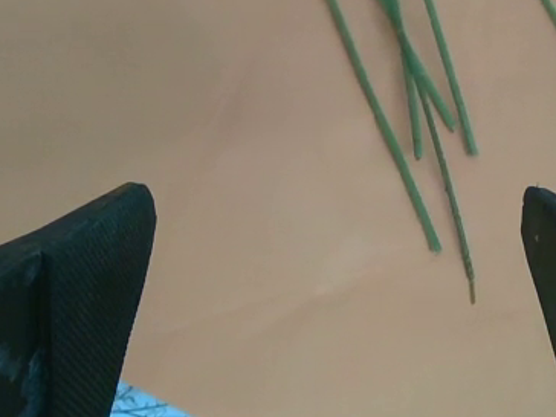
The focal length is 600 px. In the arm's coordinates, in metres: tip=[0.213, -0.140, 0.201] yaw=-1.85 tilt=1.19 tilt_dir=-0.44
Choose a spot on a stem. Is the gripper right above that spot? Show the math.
Stem: pixel (349, 38)
Where the gripper would land: (210, 251)
Offset right in the picture ≈ 0.075 m
Offset up in the picture ≈ 0.130 m
Picture right, in the arm's axes = (cos(yaw), sin(yaw)) = (cos(-1.85), sin(-1.85)) = (-0.276, -0.961)
Picture up, in the arm's axes = (-sin(yaw), cos(yaw)) = (0.961, -0.276)
Move = offset right × picture right + offset up × picture up = 0.075 × (-0.276, -0.961) + 0.130 × (0.961, -0.276) = (0.104, -0.108) m
Target = tip + move = (0.213, -0.140) + (0.104, -0.108) = (0.317, -0.248) m
Length of the move = √(0.104² + (-0.108)²) = 0.150 m
Lined up (within 0.02 m)? 0.150 ≥ 0.02, so no
